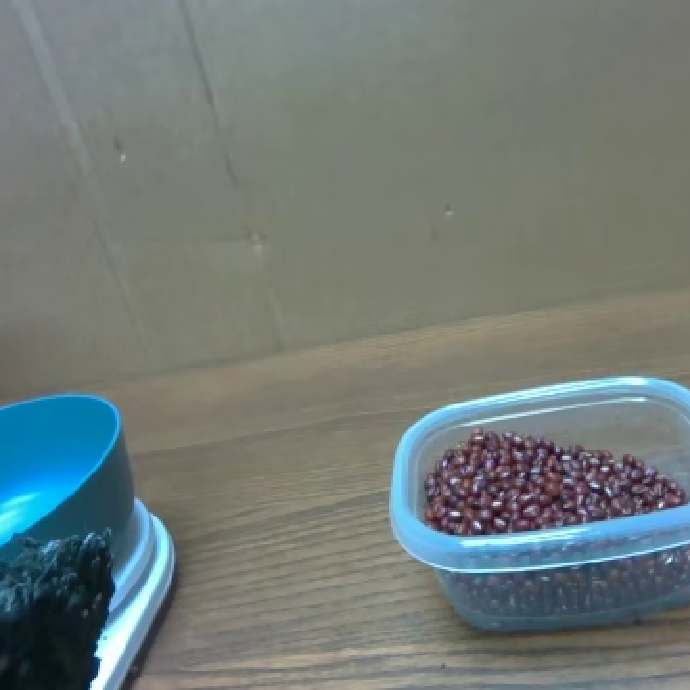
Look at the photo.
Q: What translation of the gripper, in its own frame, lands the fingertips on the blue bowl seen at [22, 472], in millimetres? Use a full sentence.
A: It's 254 mm left, 167 mm down and 249 mm forward in the gripper's frame.
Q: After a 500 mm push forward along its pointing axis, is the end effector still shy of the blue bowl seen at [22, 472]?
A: No.
